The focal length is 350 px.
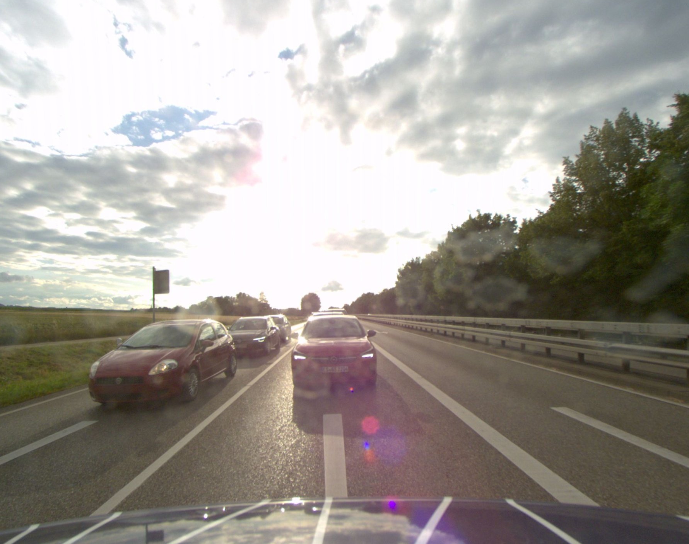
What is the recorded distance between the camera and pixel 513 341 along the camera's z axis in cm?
1120

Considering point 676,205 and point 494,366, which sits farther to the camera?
point 676,205

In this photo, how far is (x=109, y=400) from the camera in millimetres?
5012

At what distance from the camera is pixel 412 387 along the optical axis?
291 inches

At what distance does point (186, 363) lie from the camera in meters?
5.99

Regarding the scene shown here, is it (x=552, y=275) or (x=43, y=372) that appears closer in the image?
(x=43, y=372)

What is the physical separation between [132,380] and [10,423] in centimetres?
212

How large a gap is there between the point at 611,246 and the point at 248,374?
21960 mm

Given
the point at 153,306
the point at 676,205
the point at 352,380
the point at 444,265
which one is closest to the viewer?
the point at 352,380

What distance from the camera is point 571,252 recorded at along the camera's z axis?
24424 millimetres

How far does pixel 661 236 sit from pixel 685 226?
310 cm

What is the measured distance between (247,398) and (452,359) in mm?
7475

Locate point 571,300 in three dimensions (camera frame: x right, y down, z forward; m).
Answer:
(17.65, 2.40, 28.27)

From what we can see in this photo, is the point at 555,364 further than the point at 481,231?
No

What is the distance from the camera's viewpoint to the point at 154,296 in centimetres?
1471

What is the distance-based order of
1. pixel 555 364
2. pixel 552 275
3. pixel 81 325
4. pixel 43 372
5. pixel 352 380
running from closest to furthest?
pixel 352 380 < pixel 555 364 < pixel 43 372 < pixel 81 325 < pixel 552 275

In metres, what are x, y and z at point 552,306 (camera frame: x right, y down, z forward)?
(17.41, 3.06, 30.30)

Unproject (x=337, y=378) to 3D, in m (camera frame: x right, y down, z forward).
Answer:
(-0.13, 1.96, 6.24)

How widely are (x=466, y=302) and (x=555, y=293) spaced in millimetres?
20718

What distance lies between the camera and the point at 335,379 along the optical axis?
6248mm

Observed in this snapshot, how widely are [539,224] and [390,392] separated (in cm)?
2458

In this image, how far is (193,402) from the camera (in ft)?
19.6

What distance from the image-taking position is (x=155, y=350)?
7331 mm
